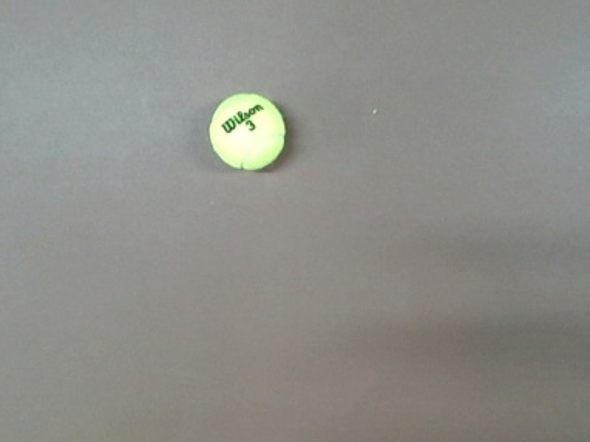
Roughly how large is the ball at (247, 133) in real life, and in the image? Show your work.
Real size ~ 6.5 cm
Opposite edges: (247, 95), (247, 169)
Size in pixels = 169 - 95 = 74 px
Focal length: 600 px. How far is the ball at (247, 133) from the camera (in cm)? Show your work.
Depth = focal length * real size / size in pixels = 600 * 6.5 / 74 = 52.7 cm
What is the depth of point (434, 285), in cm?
61.6
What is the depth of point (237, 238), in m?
0.61
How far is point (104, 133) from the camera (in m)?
0.59
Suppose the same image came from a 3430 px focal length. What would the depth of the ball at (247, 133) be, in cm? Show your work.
Depth = focal length * real size / size in pixels = 3430 * 6.5 / 74 = 301.3 cm
